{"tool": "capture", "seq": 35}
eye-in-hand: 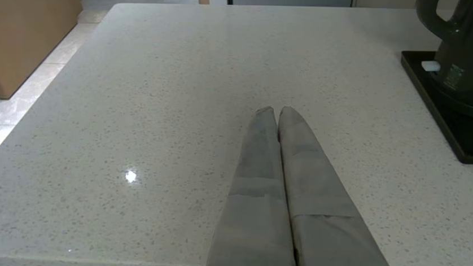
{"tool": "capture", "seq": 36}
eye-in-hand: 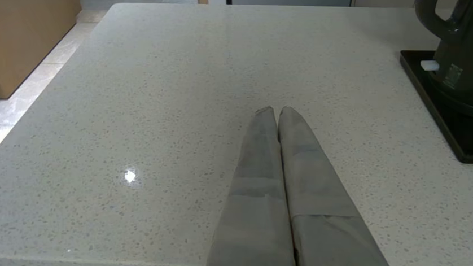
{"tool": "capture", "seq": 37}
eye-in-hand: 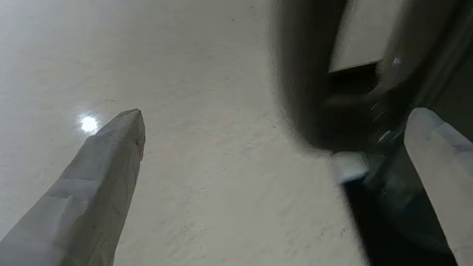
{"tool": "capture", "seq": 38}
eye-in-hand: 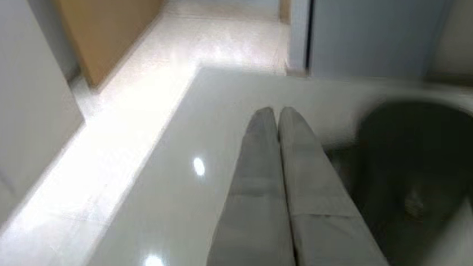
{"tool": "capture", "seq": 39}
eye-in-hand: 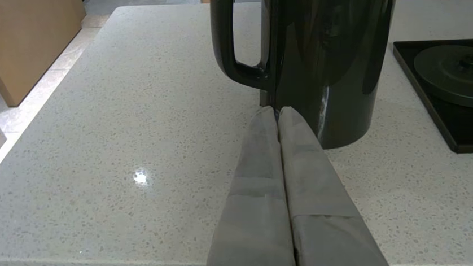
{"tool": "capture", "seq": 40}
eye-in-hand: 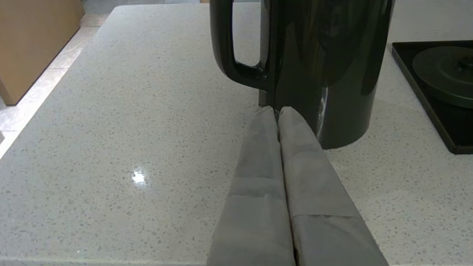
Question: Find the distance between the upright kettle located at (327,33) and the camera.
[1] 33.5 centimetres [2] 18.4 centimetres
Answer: 1

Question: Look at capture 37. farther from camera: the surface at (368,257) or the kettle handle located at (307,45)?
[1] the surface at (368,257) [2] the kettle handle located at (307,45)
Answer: 1

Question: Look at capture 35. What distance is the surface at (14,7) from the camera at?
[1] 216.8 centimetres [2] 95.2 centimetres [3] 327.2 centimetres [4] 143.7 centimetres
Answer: 1

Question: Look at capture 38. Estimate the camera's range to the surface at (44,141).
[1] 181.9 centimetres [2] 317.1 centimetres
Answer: 1

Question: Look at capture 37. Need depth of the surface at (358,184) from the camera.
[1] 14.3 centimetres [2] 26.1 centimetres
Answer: 2

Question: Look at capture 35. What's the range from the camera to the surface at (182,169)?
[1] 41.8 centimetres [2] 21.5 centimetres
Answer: 1

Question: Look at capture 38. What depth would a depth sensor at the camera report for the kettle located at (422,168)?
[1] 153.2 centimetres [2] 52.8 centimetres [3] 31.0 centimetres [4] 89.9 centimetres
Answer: 3

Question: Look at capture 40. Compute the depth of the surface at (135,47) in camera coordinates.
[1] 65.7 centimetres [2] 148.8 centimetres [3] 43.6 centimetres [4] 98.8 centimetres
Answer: 1

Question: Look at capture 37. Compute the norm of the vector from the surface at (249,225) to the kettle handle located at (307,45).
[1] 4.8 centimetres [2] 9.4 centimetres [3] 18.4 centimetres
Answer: 3

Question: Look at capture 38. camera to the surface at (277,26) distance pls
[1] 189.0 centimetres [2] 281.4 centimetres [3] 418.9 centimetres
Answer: 2

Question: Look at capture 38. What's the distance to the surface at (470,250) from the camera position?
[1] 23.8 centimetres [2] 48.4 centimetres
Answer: 2

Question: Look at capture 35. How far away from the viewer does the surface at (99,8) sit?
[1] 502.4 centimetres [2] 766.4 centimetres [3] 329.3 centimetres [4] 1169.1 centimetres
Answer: 3

